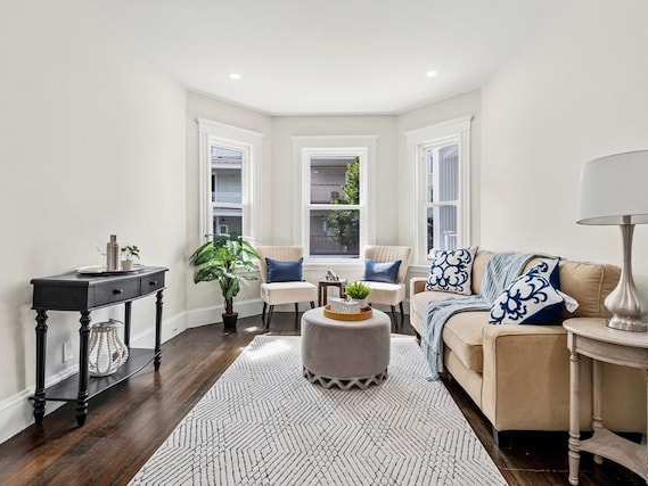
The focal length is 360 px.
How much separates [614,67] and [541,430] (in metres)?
2.08

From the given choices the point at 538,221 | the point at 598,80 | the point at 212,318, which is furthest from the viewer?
the point at 212,318

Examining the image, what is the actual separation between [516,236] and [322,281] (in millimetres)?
2038

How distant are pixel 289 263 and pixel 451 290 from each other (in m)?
1.96

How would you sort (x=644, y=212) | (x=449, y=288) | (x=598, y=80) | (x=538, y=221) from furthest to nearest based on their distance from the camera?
(x=449, y=288), (x=538, y=221), (x=598, y=80), (x=644, y=212)

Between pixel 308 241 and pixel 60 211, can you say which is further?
pixel 308 241

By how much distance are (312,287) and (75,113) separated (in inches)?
108

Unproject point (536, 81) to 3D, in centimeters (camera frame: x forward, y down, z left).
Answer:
(293, -132, -174)

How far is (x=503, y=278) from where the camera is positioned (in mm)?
2731

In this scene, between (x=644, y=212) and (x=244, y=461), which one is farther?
(x=244, y=461)

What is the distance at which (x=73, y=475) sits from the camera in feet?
5.48

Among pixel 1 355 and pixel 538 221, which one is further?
pixel 538 221

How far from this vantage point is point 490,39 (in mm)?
3019

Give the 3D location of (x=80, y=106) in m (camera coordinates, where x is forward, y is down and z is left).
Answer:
(2.59, -0.95, 1.69)

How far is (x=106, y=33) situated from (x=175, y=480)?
10.2 feet

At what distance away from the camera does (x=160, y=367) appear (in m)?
3.00

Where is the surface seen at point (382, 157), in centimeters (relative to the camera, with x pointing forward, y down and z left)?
(493, -116, -79)

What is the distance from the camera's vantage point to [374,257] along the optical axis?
463 cm

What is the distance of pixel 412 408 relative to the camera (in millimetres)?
2242

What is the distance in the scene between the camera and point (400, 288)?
415cm

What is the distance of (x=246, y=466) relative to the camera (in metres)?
1.71

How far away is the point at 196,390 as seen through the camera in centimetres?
254

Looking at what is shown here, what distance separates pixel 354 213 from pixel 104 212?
120 inches
